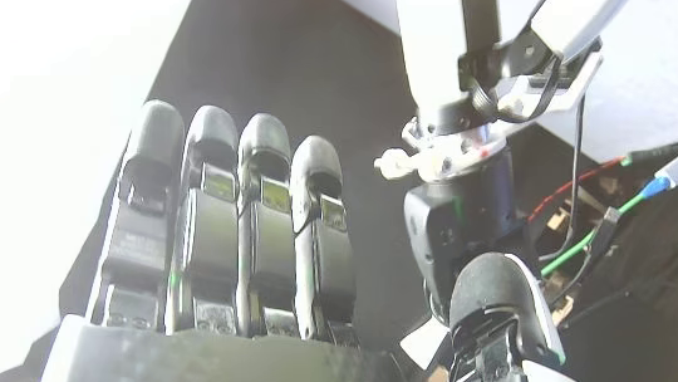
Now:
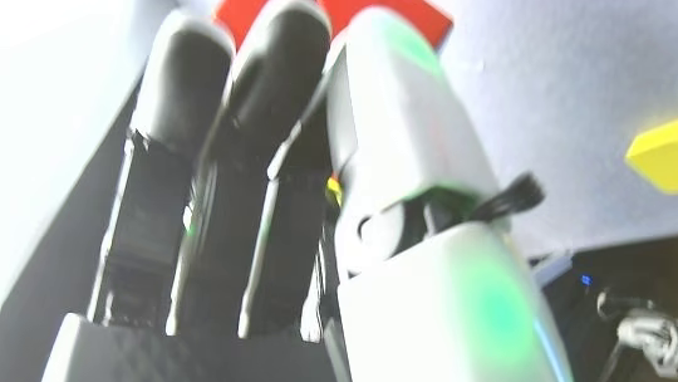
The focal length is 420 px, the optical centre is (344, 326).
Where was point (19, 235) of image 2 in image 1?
[111, 124]
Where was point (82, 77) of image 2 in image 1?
out of view
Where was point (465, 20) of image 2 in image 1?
out of view
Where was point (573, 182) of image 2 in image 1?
out of view
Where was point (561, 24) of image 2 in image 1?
out of view
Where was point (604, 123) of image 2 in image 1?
out of view
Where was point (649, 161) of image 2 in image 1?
out of view
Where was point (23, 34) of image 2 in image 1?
out of view
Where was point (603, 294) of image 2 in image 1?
out of view
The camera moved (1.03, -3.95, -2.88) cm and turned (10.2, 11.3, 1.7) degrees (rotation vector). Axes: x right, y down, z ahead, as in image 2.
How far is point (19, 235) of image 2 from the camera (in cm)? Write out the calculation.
In image 1: (111, 124)
Lens distortion: too large to triangulate
Estimated depth: about 51.2 cm
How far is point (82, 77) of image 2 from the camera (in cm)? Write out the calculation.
In image 1: out of view, so can't triangulate
Estimated depth: about 47.2 cm
